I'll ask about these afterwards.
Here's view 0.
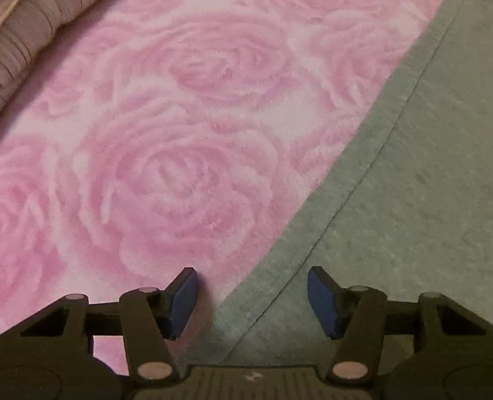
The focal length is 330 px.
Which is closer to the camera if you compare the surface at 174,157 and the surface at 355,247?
the surface at 355,247
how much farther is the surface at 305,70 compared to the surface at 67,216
about 3.4cm
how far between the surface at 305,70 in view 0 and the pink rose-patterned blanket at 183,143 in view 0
about 10.2cm
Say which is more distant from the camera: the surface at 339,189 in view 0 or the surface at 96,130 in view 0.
the surface at 96,130 in view 0
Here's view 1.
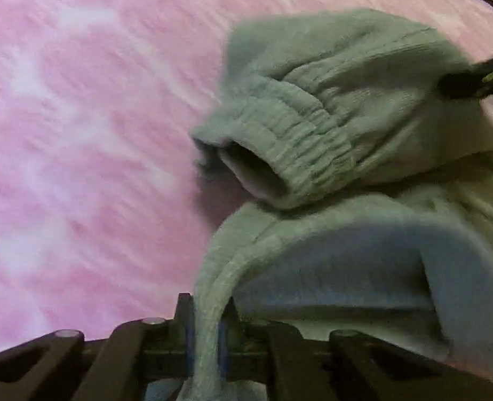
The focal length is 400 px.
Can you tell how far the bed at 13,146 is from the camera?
about 31.5cm
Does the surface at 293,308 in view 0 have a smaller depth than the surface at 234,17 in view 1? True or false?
true
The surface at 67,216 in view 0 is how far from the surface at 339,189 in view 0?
about 16.5cm
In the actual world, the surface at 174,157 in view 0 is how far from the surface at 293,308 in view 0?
about 11.3cm
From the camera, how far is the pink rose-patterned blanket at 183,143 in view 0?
about 20.4cm
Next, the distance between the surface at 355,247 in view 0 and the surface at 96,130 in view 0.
about 18.6cm
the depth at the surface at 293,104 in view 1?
about 23.4cm
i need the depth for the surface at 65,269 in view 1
about 26.7cm
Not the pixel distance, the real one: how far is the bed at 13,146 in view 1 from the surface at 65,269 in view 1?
about 13.6cm
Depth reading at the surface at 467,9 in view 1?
about 69.8cm
